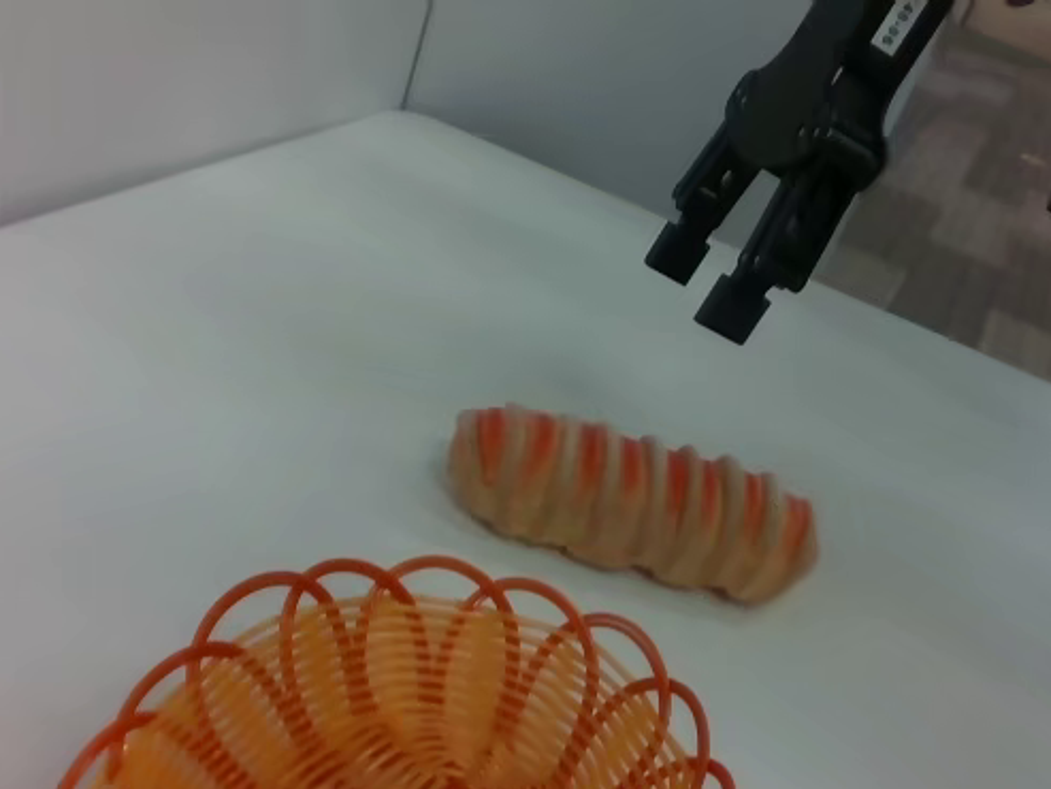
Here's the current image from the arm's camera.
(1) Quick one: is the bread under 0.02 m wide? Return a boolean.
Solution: false
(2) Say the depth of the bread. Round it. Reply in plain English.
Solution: The camera is 0.45 m from the bread.
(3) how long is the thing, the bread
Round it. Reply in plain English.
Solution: That's around 0.14 m.
